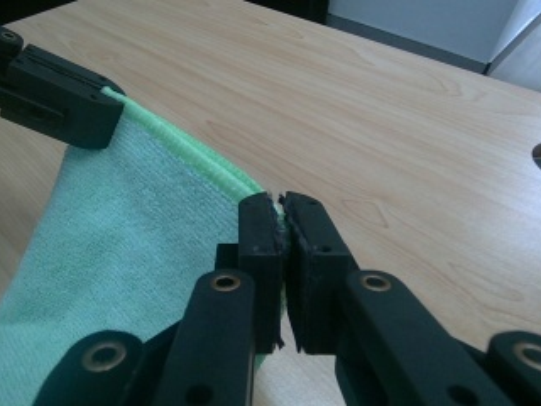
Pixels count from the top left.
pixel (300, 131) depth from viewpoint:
28.3 cm.
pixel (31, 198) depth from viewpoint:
22.9 cm.
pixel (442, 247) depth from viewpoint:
21.4 cm.
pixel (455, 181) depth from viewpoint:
25.1 cm.
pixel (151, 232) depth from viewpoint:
12.5 cm.
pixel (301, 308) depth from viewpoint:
7.9 cm.
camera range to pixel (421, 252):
21.2 cm.
